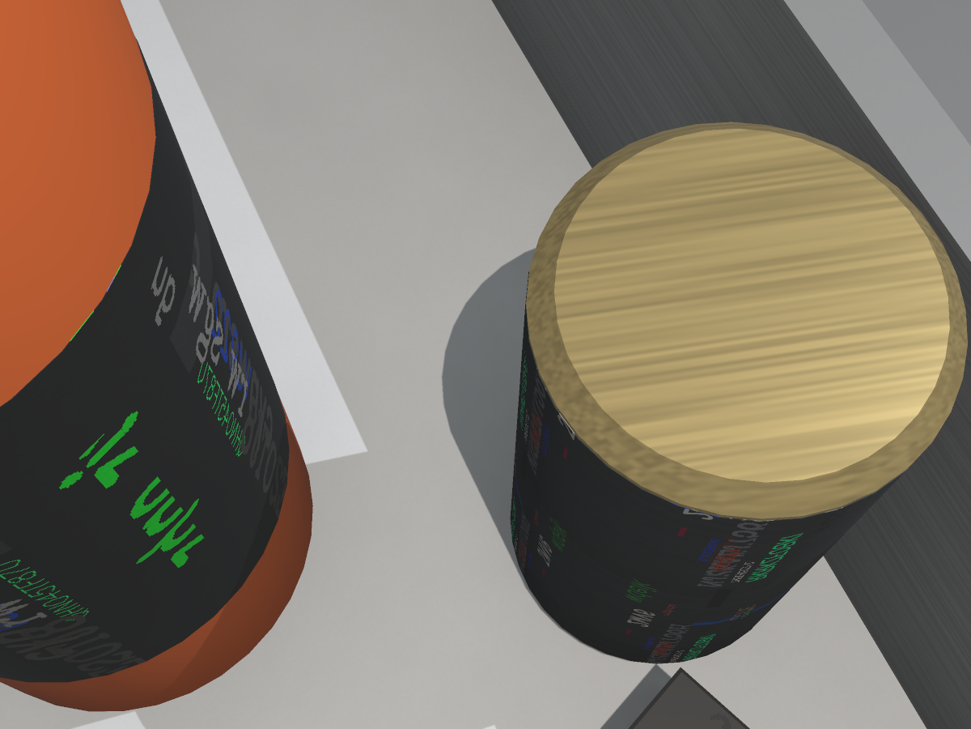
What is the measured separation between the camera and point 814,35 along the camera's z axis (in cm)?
20.3

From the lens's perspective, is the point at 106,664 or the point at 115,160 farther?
the point at 106,664

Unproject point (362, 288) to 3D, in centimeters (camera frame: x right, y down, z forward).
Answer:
(-3.2, -2.0, 31.9)

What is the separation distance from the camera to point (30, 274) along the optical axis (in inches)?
5.08

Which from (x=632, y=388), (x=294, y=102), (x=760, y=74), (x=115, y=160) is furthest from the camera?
(x=294, y=102)

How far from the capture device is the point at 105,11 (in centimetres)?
13.4

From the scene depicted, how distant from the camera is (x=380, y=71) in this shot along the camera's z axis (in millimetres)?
346

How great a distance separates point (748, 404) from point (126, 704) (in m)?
0.165

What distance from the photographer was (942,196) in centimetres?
19.1

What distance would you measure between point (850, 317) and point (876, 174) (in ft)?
0.088

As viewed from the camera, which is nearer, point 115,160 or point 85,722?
point 115,160

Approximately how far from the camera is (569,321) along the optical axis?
0.180 metres

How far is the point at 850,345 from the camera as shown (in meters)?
0.179

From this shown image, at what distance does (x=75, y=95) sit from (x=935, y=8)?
29.2 cm

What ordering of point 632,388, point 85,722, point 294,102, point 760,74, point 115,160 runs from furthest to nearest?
point 294,102 > point 85,722 > point 760,74 > point 632,388 > point 115,160

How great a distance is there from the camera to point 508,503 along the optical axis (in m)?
0.296

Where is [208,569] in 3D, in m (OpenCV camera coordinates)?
(-0.051, 0.037, 0.226)

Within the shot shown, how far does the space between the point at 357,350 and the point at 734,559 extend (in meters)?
0.143

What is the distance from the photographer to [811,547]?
19.6 cm

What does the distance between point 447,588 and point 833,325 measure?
13.6 cm

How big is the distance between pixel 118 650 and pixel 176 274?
9.4 centimetres

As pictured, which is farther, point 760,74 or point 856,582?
point 856,582

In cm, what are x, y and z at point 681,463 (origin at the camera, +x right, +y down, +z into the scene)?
(2.7, 1.4, 17.2)
